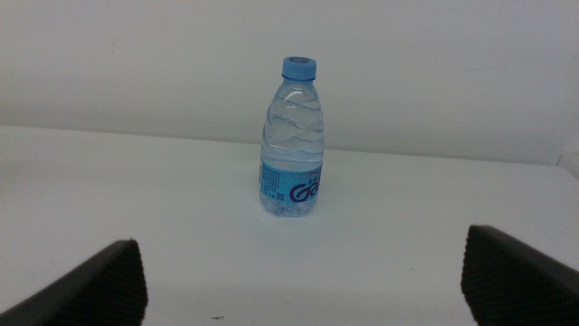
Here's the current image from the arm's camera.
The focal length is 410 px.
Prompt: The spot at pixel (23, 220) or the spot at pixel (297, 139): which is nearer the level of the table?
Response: The spot at pixel (23, 220)

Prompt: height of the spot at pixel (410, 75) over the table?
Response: 0.116m

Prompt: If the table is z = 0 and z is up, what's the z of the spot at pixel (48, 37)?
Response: 0.118m

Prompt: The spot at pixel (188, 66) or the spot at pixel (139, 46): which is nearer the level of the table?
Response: The spot at pixel (188, 66)

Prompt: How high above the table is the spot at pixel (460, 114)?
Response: 0.064m

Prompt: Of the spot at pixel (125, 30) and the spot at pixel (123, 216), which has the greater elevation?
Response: The spot at pixel (125, 30)

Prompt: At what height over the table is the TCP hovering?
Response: 0.177m

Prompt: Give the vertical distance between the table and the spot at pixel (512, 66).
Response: 0.143m

